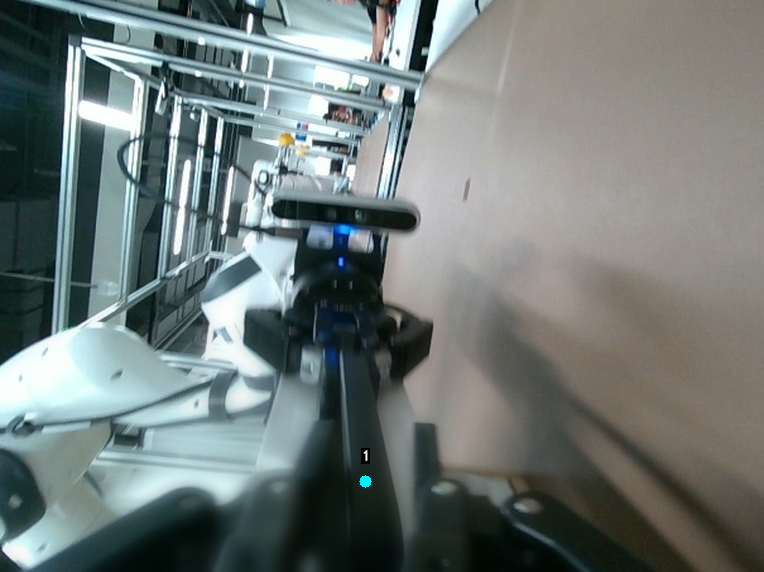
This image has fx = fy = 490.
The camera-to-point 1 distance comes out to 0.131 metres.
